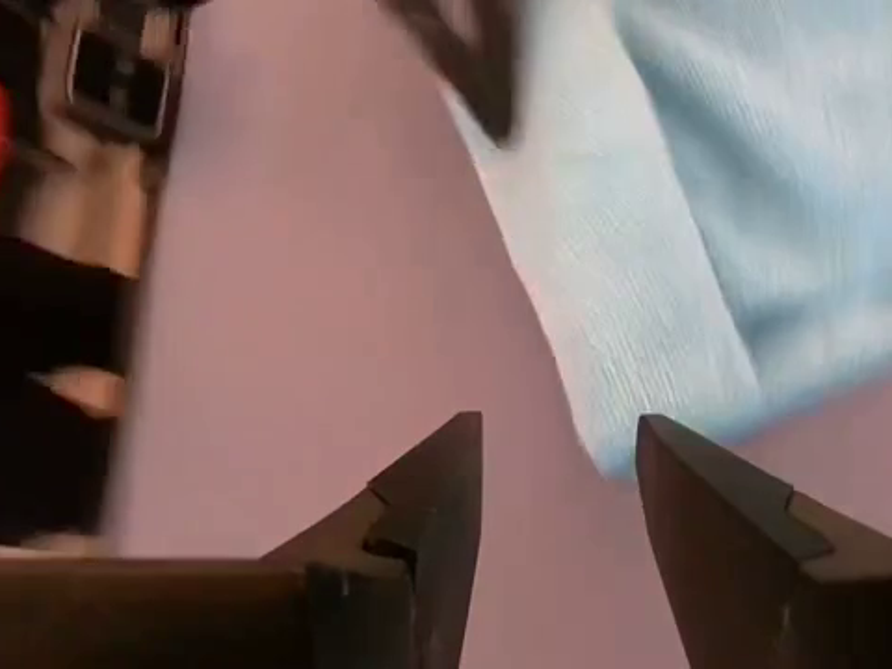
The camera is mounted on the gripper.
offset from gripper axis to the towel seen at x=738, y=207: Right: 6.5 centimetres and up: 2.8 centimetres.
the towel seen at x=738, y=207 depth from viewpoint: 19.0 centimetres.
